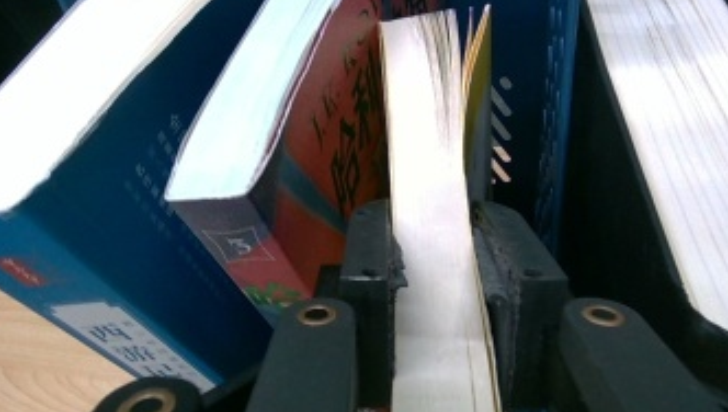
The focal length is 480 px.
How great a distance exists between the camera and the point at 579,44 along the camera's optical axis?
5.84 inches

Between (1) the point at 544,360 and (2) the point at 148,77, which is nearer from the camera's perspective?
(1) the point at 544,360

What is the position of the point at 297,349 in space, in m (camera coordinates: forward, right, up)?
(0.061, -0.008, -0.018)

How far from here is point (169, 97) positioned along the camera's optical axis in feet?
0.425

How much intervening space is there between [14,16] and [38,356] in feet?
4.197

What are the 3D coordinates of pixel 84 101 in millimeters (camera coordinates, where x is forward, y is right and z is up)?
(113, -64, 24)

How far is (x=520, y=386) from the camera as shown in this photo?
0.241 ft

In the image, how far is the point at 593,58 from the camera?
135mm

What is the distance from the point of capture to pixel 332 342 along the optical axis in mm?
62

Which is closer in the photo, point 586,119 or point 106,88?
point 106,88

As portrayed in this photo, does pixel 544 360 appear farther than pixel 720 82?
No

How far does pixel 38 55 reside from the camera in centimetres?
13.3

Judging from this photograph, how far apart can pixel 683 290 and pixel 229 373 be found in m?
0.136

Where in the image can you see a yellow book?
[435, 307]

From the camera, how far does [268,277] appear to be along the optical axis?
0.098 meters

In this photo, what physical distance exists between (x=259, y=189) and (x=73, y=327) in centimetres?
8.3

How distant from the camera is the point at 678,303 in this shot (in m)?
0.085

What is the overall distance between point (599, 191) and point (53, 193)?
134 mm
